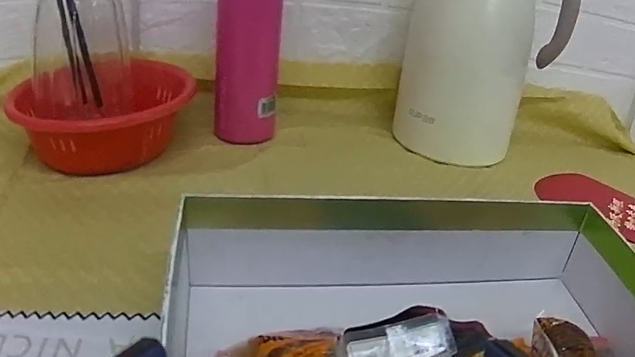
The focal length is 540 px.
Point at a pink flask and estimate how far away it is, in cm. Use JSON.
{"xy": [247, 44], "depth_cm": 48.5}
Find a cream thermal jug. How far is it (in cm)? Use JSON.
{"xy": [470, 44], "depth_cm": 49.1}
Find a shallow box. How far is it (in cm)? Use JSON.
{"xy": [630, 268], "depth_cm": 31.1}
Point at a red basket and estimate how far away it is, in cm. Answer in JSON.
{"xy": [99, 124], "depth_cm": 39.6}
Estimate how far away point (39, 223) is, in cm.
37.6
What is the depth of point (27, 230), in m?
0.365
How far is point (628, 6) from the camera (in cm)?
60.6
